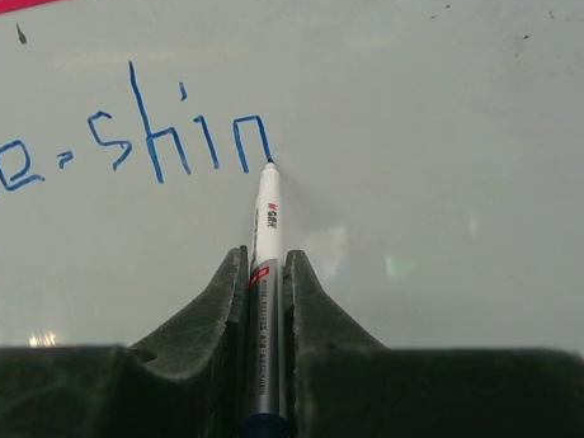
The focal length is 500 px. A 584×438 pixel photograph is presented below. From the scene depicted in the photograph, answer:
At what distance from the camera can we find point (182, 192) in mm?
205

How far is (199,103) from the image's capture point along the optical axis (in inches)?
7.64

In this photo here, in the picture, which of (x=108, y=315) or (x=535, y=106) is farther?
(x=108, y=315)

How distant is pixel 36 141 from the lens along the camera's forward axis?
201 millimetres

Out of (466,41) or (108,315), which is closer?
(466,41)

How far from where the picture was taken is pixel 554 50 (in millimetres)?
185

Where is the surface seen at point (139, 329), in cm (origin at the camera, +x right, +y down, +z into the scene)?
(-7.0, 5.0, 22.9)

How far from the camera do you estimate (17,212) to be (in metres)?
0.210

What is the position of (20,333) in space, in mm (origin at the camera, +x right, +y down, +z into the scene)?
(-125, 53, 230)

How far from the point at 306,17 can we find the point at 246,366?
13.6 centimetres

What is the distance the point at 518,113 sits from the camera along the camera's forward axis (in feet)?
0.628

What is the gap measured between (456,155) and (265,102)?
0.078m

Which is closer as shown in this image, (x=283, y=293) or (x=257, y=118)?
(x=283, y=293)

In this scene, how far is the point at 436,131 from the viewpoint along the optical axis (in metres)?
0.194

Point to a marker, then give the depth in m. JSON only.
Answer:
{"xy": [267, 222], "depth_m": 0.156}

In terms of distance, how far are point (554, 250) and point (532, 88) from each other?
0.069 m

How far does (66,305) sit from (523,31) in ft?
0.731

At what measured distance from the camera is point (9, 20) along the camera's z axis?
18.8cm
